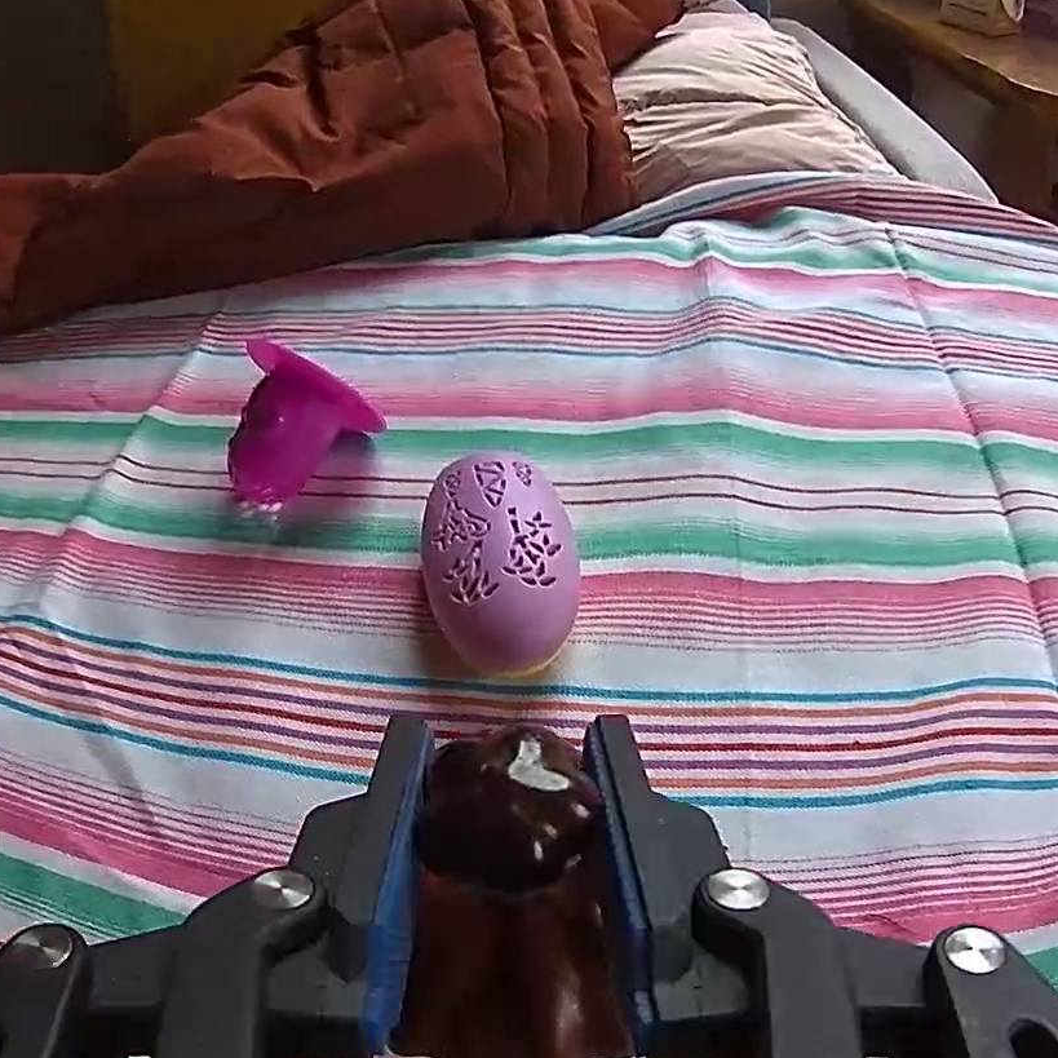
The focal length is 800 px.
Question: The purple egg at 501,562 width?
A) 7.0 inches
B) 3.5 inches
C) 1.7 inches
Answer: C

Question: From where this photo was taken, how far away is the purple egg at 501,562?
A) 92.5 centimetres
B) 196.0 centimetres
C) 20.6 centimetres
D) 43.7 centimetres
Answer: C

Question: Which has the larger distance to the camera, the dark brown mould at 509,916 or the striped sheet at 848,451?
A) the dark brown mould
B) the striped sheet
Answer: B

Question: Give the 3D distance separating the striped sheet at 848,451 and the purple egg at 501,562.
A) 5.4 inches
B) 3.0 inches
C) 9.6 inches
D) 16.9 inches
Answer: A

